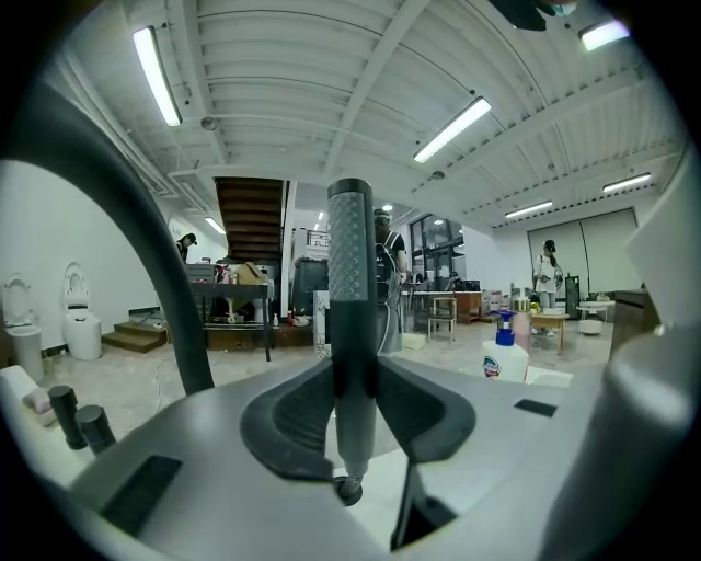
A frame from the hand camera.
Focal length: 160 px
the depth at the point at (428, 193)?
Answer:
307.3 cm
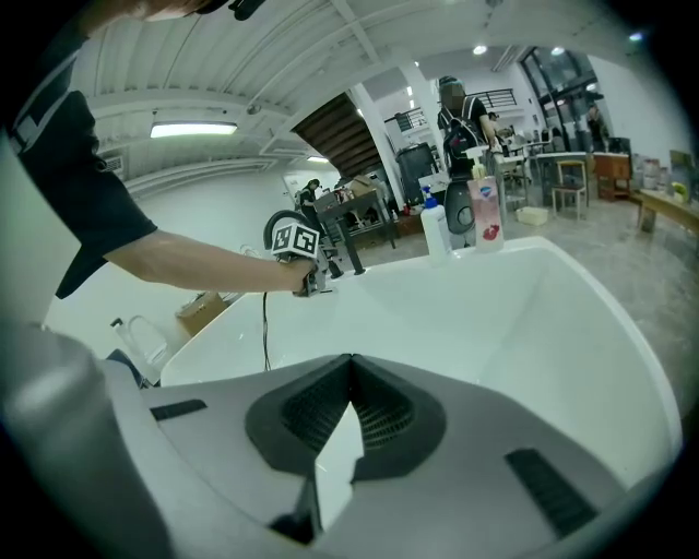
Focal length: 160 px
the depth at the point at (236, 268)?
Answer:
26.3 cm
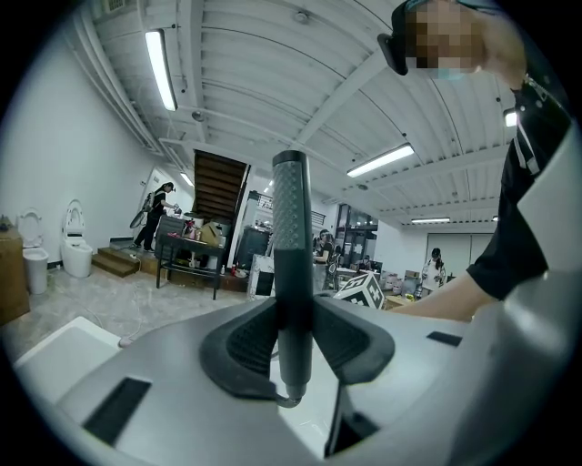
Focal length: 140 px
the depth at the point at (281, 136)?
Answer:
178.8 cm
